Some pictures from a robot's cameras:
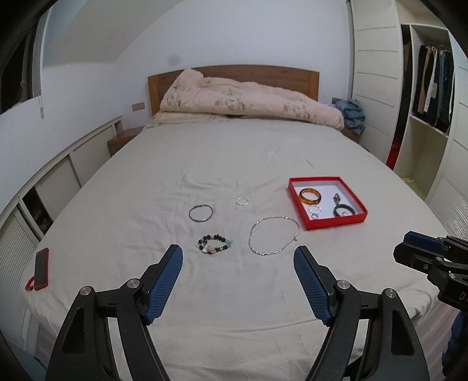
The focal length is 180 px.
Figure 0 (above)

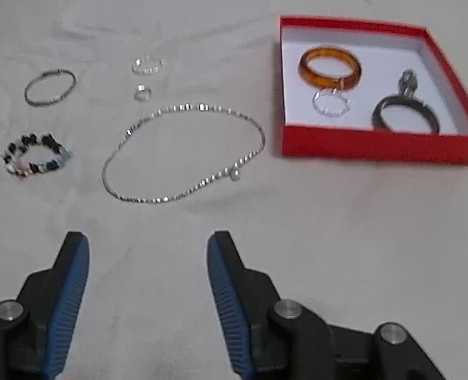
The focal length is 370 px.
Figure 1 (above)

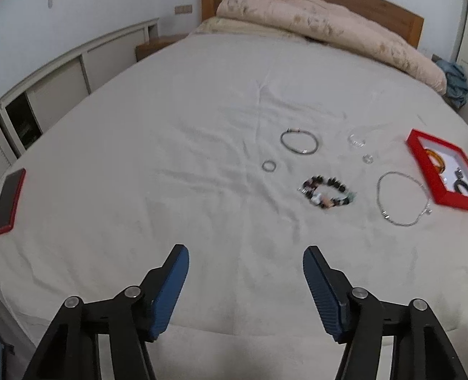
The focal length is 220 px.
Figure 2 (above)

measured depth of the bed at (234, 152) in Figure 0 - 33.2 in
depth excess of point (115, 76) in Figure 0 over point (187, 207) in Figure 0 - 32.8 in
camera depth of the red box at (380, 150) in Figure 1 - 12.2 in
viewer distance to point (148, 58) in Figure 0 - 52.0 in
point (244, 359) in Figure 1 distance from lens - 3.1 in
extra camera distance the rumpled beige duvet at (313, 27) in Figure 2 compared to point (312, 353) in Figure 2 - 33.0 in
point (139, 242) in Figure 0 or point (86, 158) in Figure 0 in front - point (139, 242) in Figure 0
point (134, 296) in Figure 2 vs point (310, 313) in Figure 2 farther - point (310, 313) in Figure 2
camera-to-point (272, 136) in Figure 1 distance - 13.5 in
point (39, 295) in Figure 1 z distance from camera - 3.2 in
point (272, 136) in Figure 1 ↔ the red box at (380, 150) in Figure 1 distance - 4.1 in
